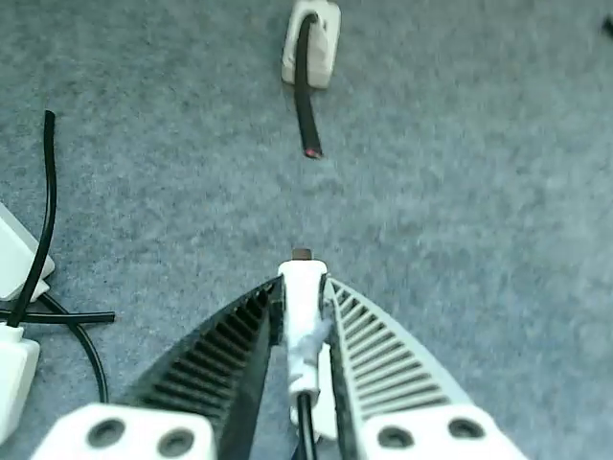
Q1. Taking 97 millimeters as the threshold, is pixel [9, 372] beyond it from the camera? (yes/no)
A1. Yes.

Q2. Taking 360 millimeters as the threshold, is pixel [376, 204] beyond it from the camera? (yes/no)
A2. No.

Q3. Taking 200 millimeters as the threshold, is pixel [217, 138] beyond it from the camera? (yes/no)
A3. Yes.

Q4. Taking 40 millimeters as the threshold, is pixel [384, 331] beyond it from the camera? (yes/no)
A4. Yes.

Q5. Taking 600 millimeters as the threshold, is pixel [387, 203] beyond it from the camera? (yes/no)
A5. No.

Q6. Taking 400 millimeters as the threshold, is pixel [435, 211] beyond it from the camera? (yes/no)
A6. No.

